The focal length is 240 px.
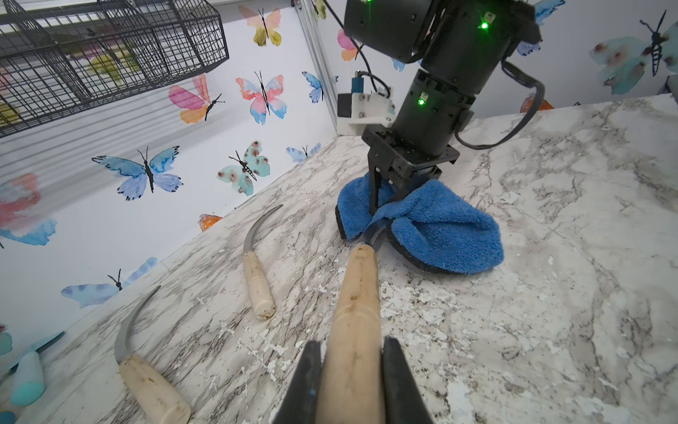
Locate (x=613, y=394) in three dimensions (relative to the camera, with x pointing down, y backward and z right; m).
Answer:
(0.096, -0.136, 0.155)

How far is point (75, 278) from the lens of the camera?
0.437 meters

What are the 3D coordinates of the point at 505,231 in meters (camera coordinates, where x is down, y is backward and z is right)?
(0.016, -0.254, 0.174)

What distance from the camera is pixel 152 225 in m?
0.512

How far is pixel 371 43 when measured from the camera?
0.187 metres

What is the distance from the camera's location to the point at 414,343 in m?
0.196

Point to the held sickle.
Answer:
[358,290]

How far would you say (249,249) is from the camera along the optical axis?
37.7cm

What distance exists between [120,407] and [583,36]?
2.728ft

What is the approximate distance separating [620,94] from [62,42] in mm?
957

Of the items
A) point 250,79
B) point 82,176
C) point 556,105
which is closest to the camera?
point 82,176

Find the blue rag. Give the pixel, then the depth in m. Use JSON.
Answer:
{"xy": [440, 227], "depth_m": 0.242}

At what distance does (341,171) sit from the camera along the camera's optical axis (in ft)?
1.781

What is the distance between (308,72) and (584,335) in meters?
0.833

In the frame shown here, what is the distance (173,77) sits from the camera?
457 mm

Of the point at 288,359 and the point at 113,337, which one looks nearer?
the point at 288,359

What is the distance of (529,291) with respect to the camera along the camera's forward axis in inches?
7.74

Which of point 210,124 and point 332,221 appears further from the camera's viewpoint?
point 210,124

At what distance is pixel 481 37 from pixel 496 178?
21.7cm
